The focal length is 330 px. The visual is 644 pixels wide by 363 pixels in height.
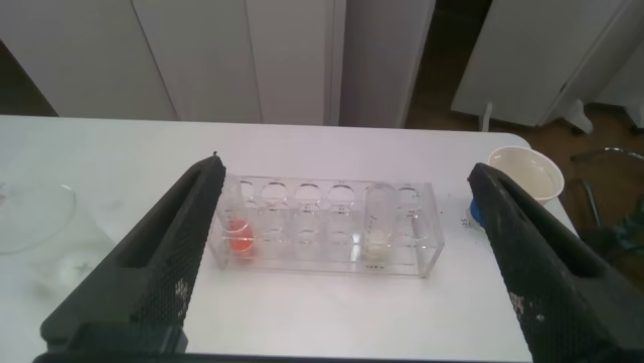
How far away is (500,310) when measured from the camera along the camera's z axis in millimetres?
341

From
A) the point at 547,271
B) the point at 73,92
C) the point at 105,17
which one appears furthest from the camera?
the point at 73,92

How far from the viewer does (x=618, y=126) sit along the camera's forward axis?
1.51 metres

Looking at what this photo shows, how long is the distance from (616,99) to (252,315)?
77.61 inches

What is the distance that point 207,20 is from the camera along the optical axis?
42.99 inches

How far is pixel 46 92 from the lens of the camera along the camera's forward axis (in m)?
1.14

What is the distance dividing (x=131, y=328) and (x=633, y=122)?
211.7 centimetres

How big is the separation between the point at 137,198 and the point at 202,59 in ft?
3.10

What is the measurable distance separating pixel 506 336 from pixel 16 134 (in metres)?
0.72

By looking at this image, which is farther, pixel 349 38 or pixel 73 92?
pixel 73 92

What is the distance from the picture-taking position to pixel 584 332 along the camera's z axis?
0.224ft

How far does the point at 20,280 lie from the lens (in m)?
0.36

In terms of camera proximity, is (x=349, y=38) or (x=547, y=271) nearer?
(x=547, y=271)

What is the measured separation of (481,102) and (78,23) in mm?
1579

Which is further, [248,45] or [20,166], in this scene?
[248,45]

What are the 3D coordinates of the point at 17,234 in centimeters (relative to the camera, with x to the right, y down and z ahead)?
(-26.6, 4.4, 28.5)

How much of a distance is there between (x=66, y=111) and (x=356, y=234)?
4.476 ft

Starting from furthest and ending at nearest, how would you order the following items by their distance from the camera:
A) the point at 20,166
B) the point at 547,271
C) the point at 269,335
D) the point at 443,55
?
the point at 443,55 → the point at 20,166 → the point at 269,335 → the point at 547,271

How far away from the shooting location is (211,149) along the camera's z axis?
482 mm

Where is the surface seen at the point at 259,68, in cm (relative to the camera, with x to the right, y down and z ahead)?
(-20.9, -40.6, 113.3)

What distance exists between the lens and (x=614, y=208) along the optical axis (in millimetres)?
1241

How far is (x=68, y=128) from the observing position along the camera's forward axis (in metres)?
0.51

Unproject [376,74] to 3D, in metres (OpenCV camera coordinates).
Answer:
(0.198, -0.381, 1.124)
